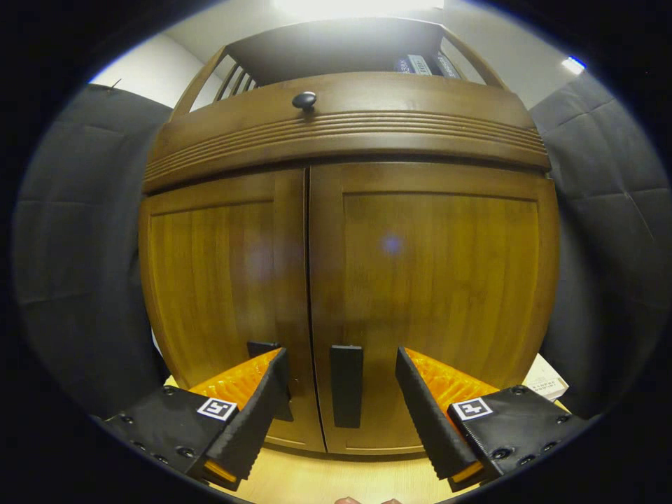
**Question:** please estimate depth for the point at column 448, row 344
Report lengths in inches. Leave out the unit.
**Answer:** 7.4

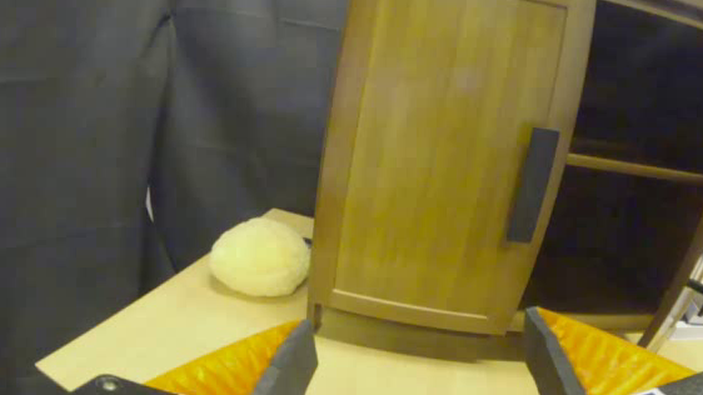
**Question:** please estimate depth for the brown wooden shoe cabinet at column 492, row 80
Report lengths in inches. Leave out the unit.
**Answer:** 14.6

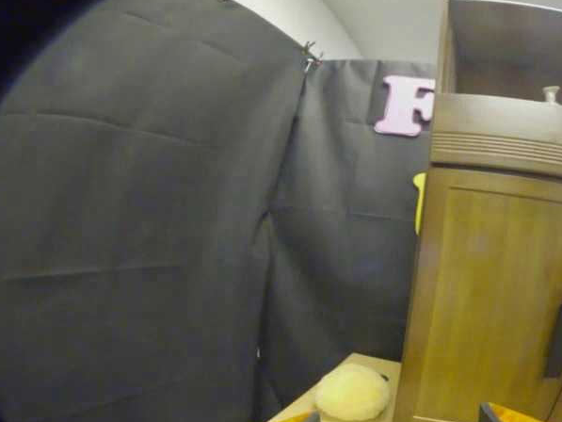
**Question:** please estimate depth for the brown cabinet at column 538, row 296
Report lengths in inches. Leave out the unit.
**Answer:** 10.1

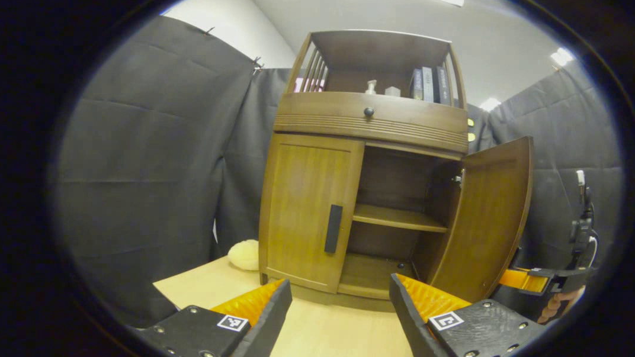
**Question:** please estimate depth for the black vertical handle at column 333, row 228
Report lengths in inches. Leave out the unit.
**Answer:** 17.7

